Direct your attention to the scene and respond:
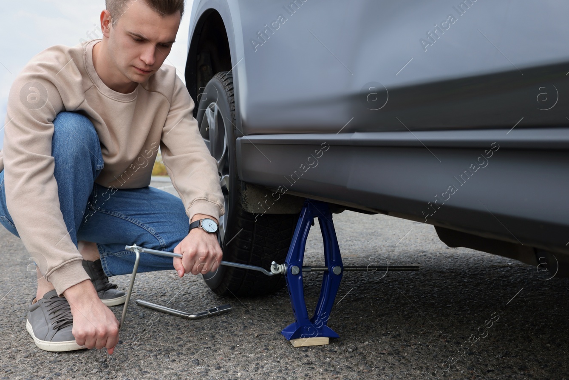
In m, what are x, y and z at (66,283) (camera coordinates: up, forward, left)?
(-0.20, 1.06, 0.47)

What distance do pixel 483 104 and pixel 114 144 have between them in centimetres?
107

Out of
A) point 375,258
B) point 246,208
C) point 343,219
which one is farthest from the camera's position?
point 343,219

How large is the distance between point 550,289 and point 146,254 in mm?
1460

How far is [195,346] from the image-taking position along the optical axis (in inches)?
50.6

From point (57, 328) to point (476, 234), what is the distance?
3.48 ft

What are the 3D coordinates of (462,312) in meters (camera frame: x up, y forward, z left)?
(-0.38, 1.53, -0.56)

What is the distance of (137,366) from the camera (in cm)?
116

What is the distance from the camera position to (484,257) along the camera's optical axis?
2435mm

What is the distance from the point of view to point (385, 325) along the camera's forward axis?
142cm

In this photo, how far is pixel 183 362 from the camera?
3.89ft

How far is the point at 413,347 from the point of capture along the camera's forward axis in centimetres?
127

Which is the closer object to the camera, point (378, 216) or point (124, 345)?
point (124, 345)

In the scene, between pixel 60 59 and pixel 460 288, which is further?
pixel 460 288

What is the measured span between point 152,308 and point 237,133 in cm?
62

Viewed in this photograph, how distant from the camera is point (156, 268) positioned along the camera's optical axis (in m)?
1.48

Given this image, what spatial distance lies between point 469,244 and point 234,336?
68cm

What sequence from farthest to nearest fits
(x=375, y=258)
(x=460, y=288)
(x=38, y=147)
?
1. (x=375, y=258)
2. (x=460, y=288)
3. (x=38, y=147)

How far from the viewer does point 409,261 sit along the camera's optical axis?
7.53ft

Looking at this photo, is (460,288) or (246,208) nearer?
(246,208)

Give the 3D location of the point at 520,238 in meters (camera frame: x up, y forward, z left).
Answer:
(-0.07, 0.67, -0.32)

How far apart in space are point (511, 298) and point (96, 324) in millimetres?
1374

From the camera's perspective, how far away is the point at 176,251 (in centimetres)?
124
